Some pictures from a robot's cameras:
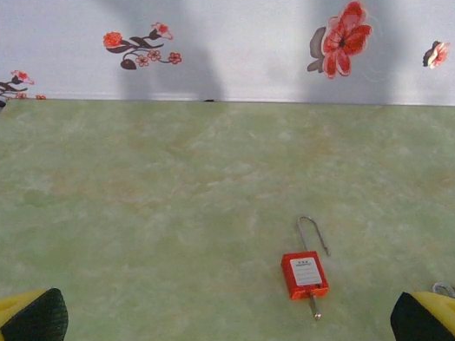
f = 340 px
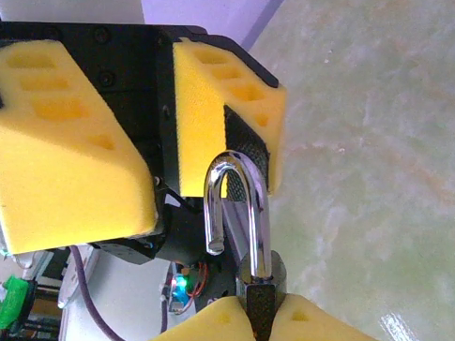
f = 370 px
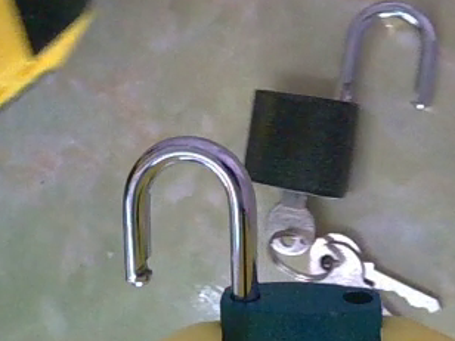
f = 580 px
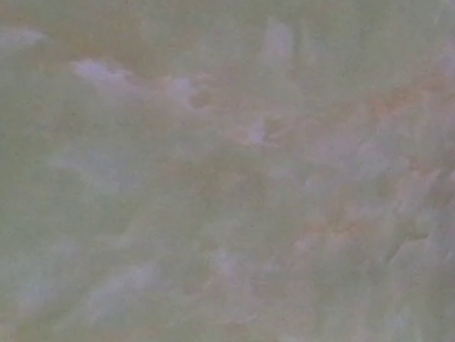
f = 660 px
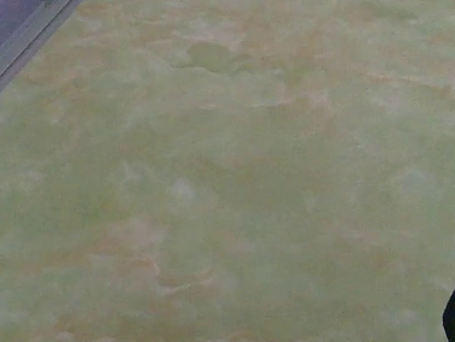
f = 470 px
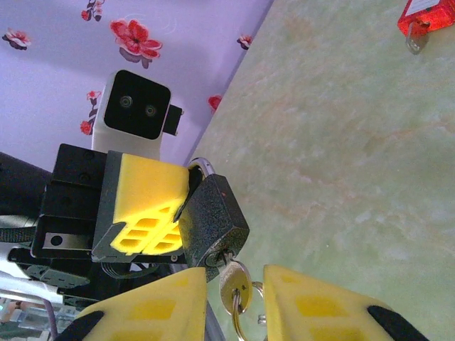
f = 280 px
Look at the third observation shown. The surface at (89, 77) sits 8.9 in from the camera.
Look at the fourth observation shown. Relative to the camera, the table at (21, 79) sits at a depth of 5.8 in.
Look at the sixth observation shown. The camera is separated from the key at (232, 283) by 3.5 in.
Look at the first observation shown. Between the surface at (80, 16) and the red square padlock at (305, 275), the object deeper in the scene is the surface at (80, 16).
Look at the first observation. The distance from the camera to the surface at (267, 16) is 19.5 in.
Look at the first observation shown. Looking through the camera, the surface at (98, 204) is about 17.0 in away.
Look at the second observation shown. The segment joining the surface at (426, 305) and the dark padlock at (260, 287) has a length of 7.2 in.
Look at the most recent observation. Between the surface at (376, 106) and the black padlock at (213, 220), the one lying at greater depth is the surface at (376, 106).
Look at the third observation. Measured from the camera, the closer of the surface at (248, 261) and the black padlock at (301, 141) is the surface at (248, 261).
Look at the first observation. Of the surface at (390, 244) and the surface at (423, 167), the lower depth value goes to the surface at (390, 244).
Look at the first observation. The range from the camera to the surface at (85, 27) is 19.6 in.
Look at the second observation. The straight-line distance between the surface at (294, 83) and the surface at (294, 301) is 14.7 in.
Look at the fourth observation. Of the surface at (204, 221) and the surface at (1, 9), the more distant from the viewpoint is the surface at (204, 221).
